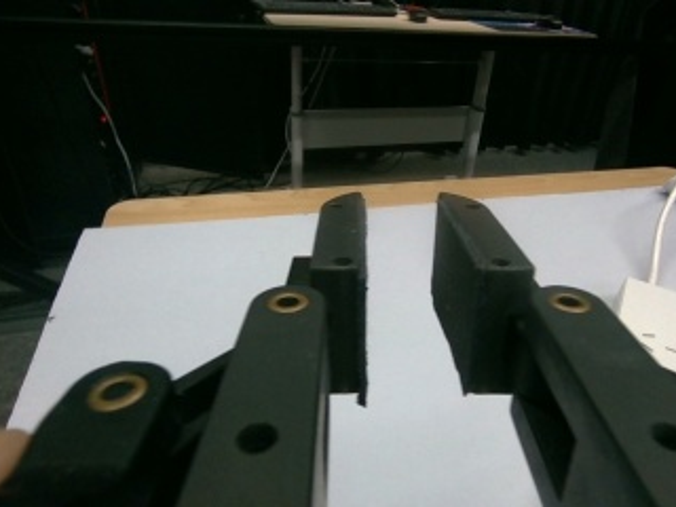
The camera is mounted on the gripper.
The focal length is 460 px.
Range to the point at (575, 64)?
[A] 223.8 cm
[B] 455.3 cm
[A]
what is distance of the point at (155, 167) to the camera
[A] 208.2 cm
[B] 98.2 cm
[A]
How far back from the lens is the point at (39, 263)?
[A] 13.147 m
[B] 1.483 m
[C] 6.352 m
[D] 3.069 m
[B]
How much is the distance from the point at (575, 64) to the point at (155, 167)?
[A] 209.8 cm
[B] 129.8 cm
[A]
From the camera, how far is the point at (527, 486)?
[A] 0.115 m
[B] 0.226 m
[B]
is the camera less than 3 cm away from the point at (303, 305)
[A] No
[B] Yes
[A]
